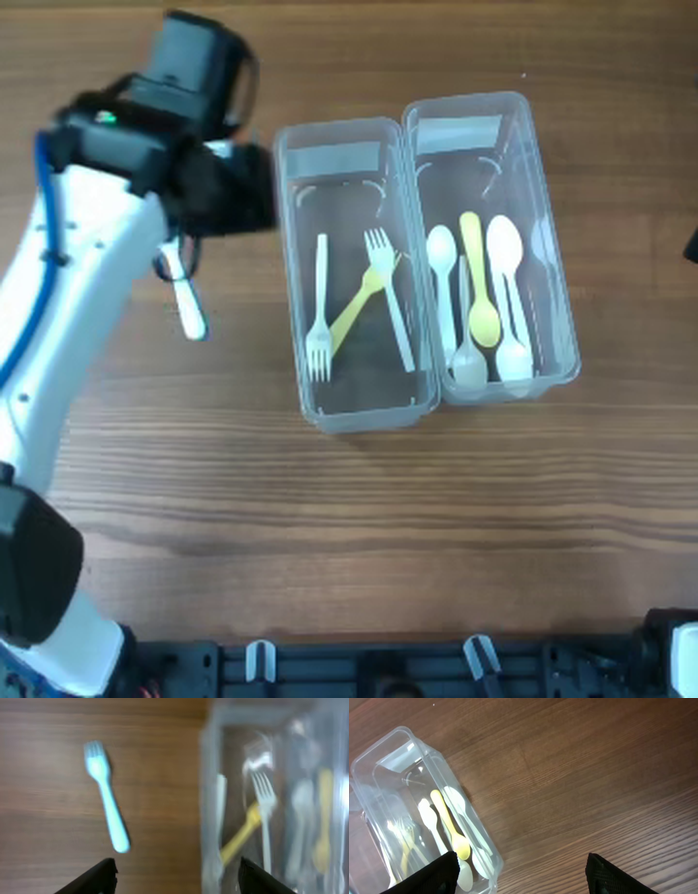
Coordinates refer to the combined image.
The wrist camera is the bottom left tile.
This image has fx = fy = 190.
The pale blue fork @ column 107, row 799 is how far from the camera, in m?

Approx. 0.268 metres.

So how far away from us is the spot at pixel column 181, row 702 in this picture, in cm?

Approx. 27.3 centimetres.

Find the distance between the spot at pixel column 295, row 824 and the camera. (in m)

Approx. 0.299 metres.

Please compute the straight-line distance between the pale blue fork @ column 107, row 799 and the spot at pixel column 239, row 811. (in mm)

Approx. 193 millimetres.

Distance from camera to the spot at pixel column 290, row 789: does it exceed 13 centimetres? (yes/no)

Yes.

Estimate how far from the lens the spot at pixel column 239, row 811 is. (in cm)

Approx. 29.0 centimetres.

